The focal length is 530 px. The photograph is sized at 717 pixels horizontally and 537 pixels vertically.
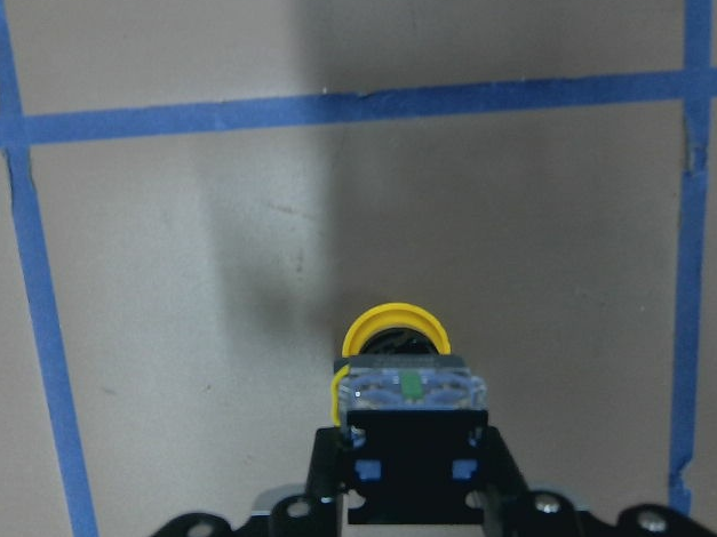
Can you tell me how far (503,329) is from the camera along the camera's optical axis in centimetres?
20.5

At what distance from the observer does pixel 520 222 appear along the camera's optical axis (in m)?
0.198

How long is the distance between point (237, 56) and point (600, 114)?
0.132 meters

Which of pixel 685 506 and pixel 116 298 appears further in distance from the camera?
pixel 685 506

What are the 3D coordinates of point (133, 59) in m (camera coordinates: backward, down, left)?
(-0.184, -0.072, 0.078)

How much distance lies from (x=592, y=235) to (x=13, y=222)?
0.214 metres

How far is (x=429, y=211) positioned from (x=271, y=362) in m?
0.083

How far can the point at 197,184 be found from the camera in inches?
7.57

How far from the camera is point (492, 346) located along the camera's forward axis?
207mm

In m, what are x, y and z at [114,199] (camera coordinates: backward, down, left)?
(-0.192, -0.025, 0.088)

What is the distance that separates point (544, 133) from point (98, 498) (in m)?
0.224

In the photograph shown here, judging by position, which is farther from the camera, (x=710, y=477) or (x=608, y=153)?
(x=710, y=477)

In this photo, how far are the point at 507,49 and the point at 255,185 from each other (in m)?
0.102

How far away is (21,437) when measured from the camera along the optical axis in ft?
0.681

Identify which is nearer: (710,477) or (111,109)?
(111,109)

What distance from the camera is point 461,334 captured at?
205 millimetres

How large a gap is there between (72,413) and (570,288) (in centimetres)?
19.8

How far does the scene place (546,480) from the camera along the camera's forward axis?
0.218 metres

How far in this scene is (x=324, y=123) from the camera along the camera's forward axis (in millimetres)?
190

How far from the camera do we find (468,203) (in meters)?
0.196

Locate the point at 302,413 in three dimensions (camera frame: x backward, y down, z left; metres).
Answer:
(-0.209, 0.057, 0.022)
